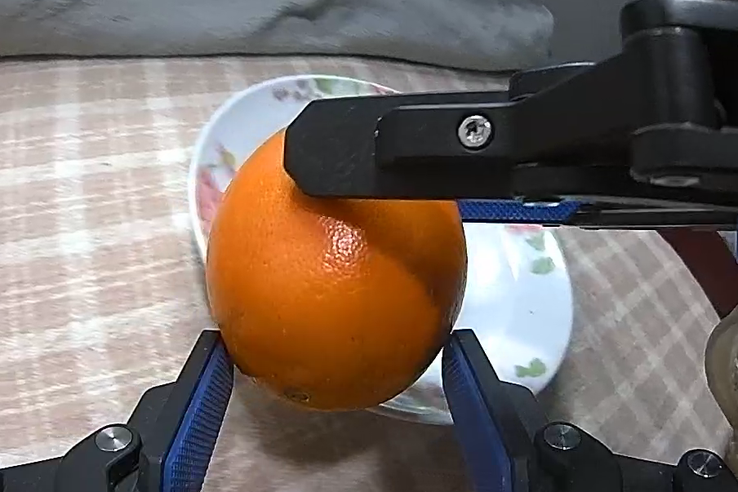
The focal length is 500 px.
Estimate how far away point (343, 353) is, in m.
0.095
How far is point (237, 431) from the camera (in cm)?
15.5
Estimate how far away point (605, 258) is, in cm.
30.8
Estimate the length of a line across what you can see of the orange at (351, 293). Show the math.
Real size ≈ 5.5 cm
Opposite edges: (210, 235), (448, 333)
Apparent size = √((448 − 210)² + (333 − 235)²) = 257 px
